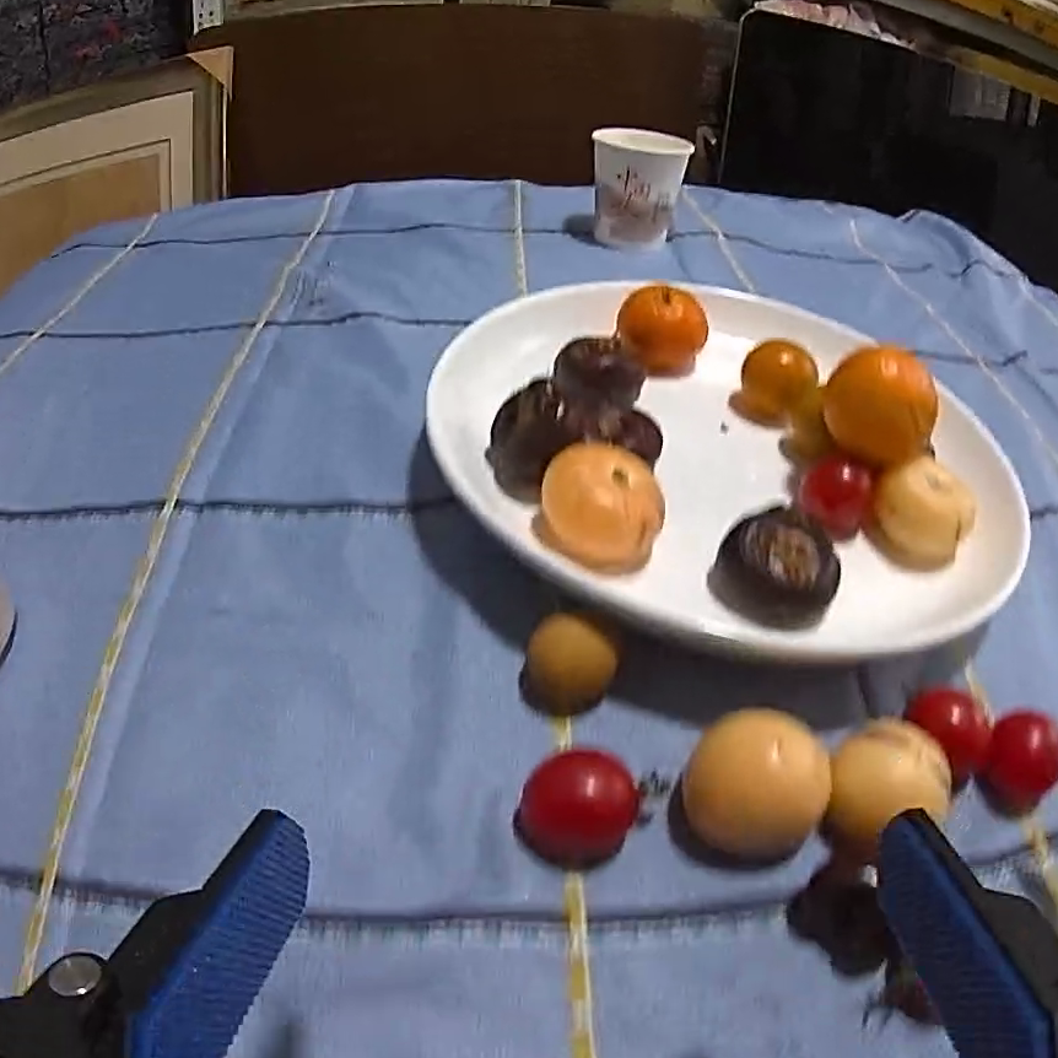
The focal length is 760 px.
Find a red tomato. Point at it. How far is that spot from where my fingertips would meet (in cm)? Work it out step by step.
Where the fingertips would meet: at (589, 813), depth ~ 13.1 cm
Red tomato: at (577, 802), depth ~ 18.9 cm
Ahead = object depth - fingertip depth = 18.9 - 13.1 = 5.8 cm
Right of the fingertips ~ -0.3 cm
Down from the fingertips ~ 1.3 cm
Total distance = sqrt(ahead**2 + right**2 + down**2) = sqrt(5.8**2 + (-0.3)**2 + 1.3**2) = 6.0 cm
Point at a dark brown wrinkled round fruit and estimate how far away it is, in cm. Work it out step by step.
Location: (775, 568)
Edges: (724, 539), (835, 594)
Apparent size = sqrt((835 - 724)**2 + (594 - 539)**2) = 124 px
True size ~ 4.2 cm
Depth = focal length * true size / apparent size = 760 * 4.2 / 124 = 25.7 cm
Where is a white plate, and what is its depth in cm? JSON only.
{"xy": [721, 469], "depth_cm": 31.5}
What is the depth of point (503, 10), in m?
0.95
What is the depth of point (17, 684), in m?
0.21
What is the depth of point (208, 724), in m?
0.21
